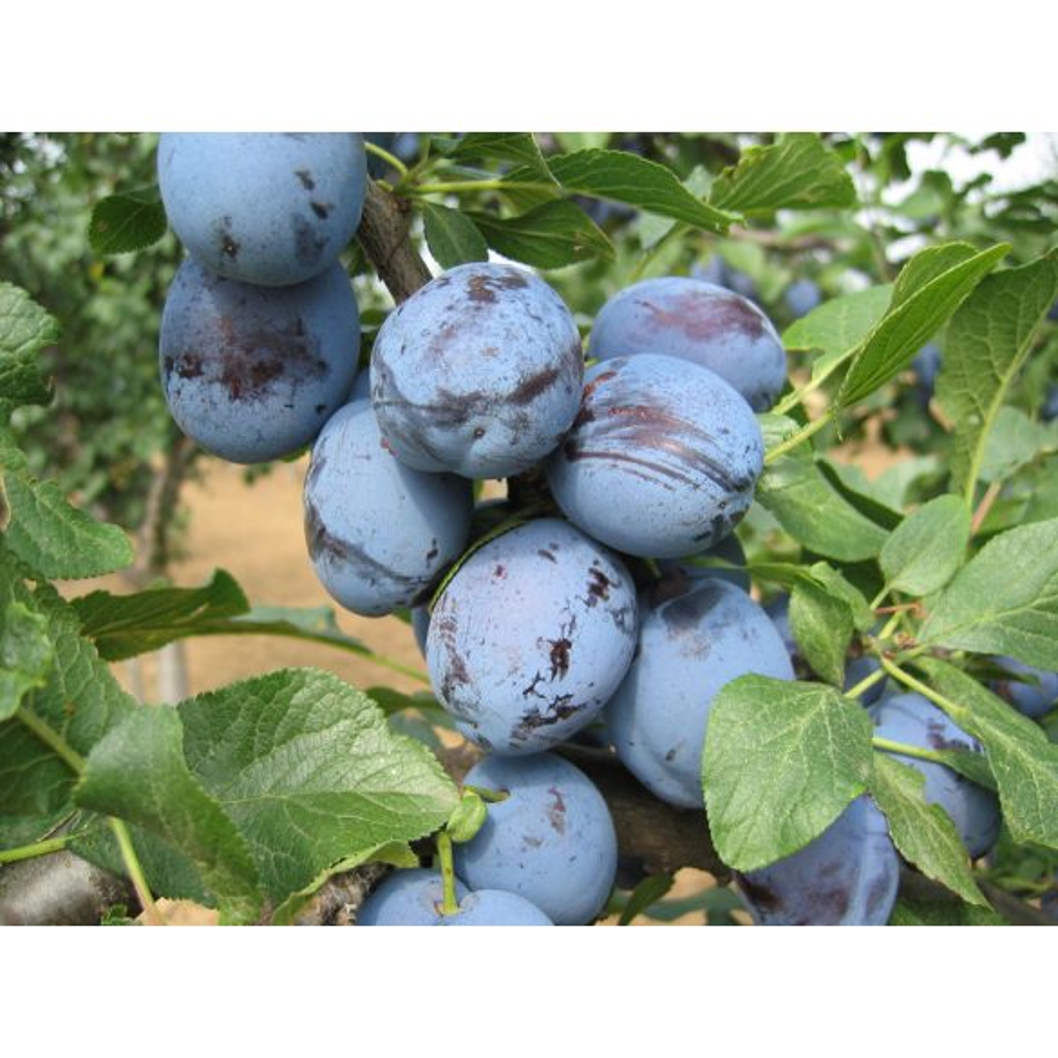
Is the blue-purple plum at <532, 637> small enough across to fit a 0.1 m opening? -> Yes
What is the distance between the camera and the cluster of plum at <543, 547>, in m? Digits only. -> 0.376
How wide must the gripper open to fit around the tree branch at <391, 243>, in m? Digits only. -> 0.010
Check the length of the plum stem at <447, 874>. Report lengths in m. Digits only. -> 0.017
Would the green leaf at <311, 774> make it through a 0.03 m-wide passage? -> No
Planning a pinch grasp: is the cluster of plum at <543, 547> narrower than the 0.09 m finger gap? -> No
